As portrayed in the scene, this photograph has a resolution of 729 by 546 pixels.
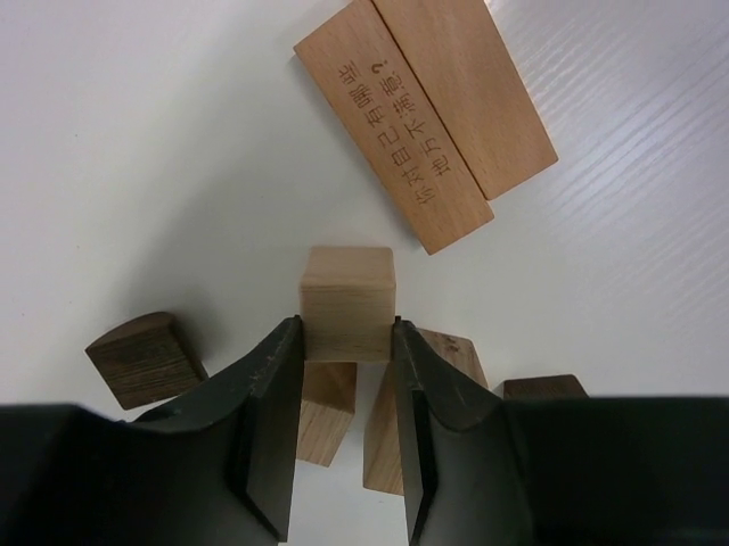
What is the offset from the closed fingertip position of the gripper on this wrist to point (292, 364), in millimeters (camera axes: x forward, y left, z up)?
(-25, 15, -7)

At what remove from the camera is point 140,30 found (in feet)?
0.430

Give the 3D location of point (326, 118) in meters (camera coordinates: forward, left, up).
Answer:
(0.142, 0.013, 0.049)

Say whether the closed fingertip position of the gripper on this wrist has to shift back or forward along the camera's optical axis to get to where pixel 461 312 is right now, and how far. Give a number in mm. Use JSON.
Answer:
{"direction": "forward", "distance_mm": 22}

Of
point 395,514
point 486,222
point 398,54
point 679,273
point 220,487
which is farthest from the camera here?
point 395,514

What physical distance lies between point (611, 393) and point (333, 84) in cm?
16.4

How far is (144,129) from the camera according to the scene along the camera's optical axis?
14.3 centimetres

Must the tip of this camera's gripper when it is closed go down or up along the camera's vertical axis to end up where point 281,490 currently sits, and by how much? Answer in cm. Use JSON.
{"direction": "down", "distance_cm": 3.5}

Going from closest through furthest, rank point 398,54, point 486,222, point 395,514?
1. point 398,54
2. point 486,222
3. point 395,514

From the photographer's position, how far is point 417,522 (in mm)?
89

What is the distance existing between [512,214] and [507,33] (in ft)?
0.185

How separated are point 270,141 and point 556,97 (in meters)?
0.091

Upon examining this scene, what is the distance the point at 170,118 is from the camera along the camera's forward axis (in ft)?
0.466

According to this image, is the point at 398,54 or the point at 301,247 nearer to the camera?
the point at 398,54

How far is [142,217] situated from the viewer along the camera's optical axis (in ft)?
0.512

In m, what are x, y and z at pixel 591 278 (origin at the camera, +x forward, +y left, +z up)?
(0.164, -0.082, -0.002)

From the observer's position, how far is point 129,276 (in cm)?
16.6

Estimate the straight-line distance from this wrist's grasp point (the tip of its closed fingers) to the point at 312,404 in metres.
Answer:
0.030

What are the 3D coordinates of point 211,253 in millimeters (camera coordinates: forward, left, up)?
(162, 57, 7)

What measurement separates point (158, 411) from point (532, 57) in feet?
0.445

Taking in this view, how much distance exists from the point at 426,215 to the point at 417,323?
0.049 metres

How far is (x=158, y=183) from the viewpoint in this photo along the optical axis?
15.1 centimetres

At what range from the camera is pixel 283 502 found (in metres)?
0.112

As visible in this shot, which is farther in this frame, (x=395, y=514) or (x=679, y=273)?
(x=395, y=514)

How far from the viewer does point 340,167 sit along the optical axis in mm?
148

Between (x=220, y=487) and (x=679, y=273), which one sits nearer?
(x=220, y=487)

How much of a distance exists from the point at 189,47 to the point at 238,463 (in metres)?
0.120
